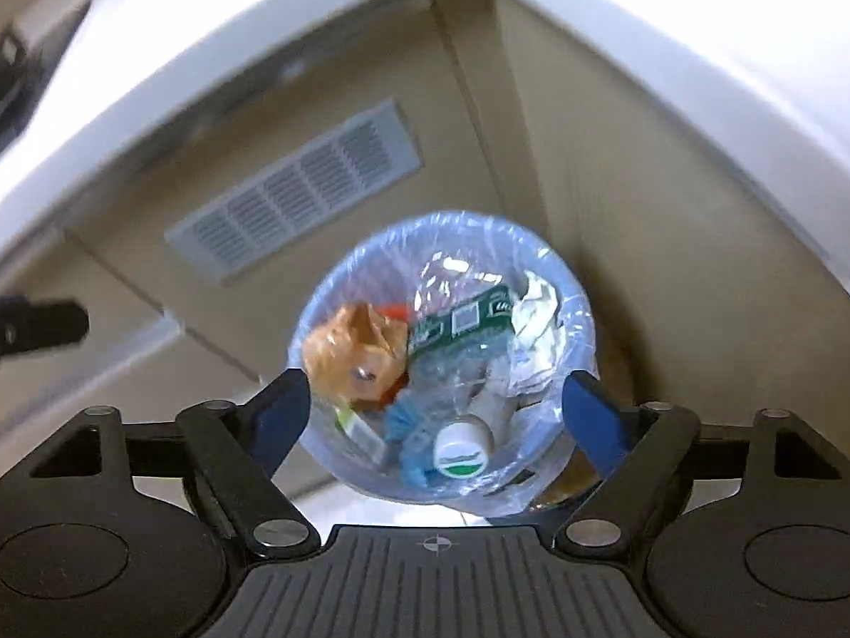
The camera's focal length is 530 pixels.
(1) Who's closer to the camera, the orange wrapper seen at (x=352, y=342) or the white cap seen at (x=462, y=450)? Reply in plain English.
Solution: When the orange wrapper seen at (x=352, y=342) and the white cap seen at (x=462, y=450) are compared by distance to the camera, the closer is the white cap.
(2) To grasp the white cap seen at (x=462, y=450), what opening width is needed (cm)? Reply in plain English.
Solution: The width of the white cap seen at (x=462, y=450) is 3.5 cm.
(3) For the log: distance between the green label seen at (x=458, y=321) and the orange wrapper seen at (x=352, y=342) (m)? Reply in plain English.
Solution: The segment joining the green label seen at (x=458, y=321) and the orange wrapper seen at (x=352, y=342) has a length of 0.084 m.
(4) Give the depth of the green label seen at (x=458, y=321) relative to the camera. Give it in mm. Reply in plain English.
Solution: The green label seen at (x=458, y=321) sits 414 mm from the camera.
